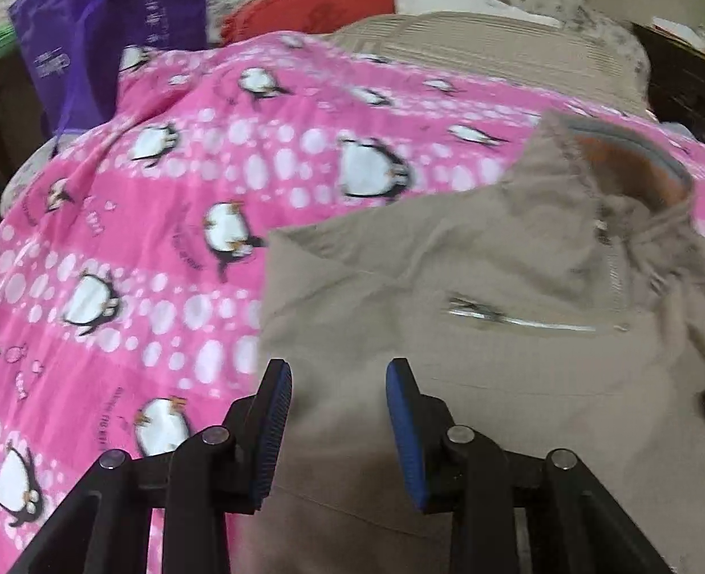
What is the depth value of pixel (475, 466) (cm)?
7 cm

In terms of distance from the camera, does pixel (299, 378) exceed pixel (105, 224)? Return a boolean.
false

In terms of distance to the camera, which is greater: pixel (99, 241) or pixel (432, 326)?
pixel (99, 241)

